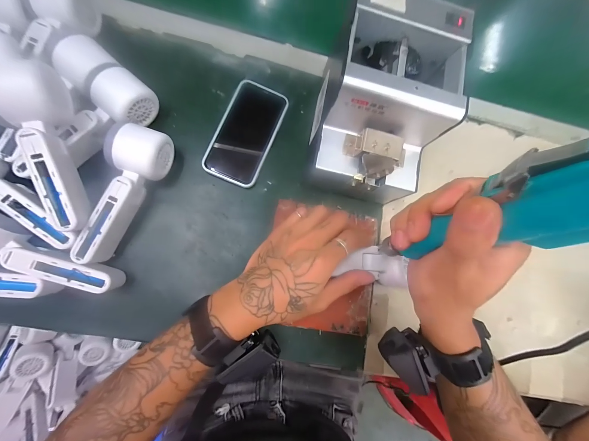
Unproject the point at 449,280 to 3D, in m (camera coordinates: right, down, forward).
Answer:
(0.108, 0.042, 0.173)

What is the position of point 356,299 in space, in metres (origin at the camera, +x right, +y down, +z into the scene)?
(0.074, 0.095, 0.299)

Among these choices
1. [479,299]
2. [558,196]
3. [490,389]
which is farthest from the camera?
[490,389]

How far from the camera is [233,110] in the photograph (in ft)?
1.13

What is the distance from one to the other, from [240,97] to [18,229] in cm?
29.1

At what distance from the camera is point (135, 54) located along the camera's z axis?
344 millimetres

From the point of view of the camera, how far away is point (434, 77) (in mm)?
289

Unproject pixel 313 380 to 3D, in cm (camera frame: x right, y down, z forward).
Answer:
(3.3, 27.8, 43.1)

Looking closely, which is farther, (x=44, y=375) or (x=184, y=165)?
(x=44, y=375)

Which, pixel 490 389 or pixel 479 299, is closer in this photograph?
pixel 479 299

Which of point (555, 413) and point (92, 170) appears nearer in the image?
point (92, 170)

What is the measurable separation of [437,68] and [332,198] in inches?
7.57

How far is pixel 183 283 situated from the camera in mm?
315

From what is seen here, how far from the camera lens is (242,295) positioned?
24.8 centimetres

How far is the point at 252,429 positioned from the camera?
34.8 centimetres

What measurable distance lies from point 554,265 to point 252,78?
1.813 ft

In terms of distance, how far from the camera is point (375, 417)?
977 mm

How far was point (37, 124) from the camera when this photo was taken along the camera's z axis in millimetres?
245

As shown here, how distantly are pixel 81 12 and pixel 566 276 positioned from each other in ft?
2.57

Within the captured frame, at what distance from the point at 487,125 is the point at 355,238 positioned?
0.33 meters

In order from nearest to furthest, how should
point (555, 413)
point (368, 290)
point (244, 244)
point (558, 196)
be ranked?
point (558, 196)
point (368, 290)
point (244, 244)
point (555, 413)

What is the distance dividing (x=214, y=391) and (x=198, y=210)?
0.29m

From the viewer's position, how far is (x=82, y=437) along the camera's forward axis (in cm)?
22.2
